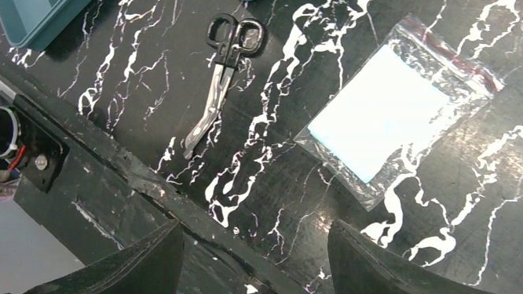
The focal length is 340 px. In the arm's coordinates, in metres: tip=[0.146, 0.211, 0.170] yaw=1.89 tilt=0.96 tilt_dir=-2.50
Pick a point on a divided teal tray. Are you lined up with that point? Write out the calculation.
Divided teal tray: pixel (32, 30)
Spot straight below the gripper: (329, 206)
Gap right in the image ≈ -0.334 m
Gap up in the image ≈ 0.201 m
Image right, in the arm's axes = (cos(yaw), sin(yaw)) = (cos(1.89), sin(1.89)) = (-0.314, 0.949)
Image up, in the arm's axes = (-sin(yaw), cos(yaw)) = (-0.949, -0.314)
Move = gap right × image right + gap up × image up = -0.334 × (-0.314, 0.949) + 0.201 × (-0.949, -0.314) = (-0.086, -0.380) m
New position = tip + move = (0.146, 0.211) + (-0.086, -0.380) = (0.060, -0.169) m
Distance to move = √((-0.086)² + (-0.380)²) = 0.390 m
Lined up (within 0.02 m)? 0.390 ≥ 0.02, so no
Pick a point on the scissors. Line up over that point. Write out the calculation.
Scissors: pixel (234, 49)
Spot straight below the gripper: (329, 206)
Gap right in the image ≈ -0.086 m
Gap up in the image ≈ 0.147 m
Image right, in the arm's axes = (cos(yaw), sin(yaw)) = (cos(1.89), sin(1.89)) = (-0.314, 0.949)
Image up, in the arm's axes = (-sin(yaw), cos(yaw)) = (-0.949, -0.314)
Move = gap right × image right + gap up × image up = -0.086 × (-0.314, 0.949) + 0.147 × (-0.949, -0.314) = (-0.112, -0.128) m
New position = tip + move = (0.146, 0.211) + (-0.112, -0.128) = (0.034, 0.083) m
Distance to move = √((-0.112)² + (-0.128)²) = 0.170 m
Lined up before the move (within 0.02 m)? 0.170 ≥ 0.02, so no
